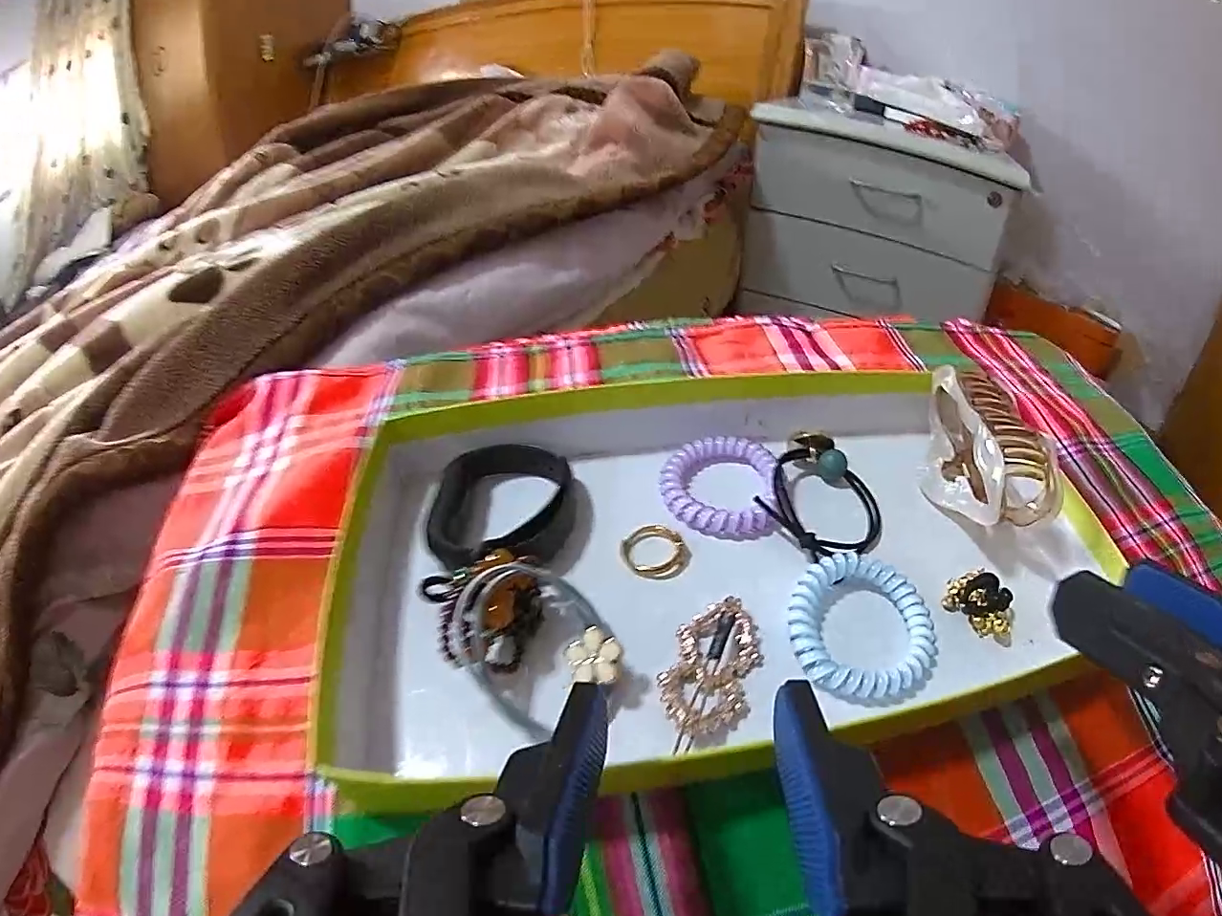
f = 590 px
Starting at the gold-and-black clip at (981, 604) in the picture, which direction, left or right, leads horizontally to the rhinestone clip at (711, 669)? Left.
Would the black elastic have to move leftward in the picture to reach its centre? Yes.
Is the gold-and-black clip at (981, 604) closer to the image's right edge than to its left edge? Yes.
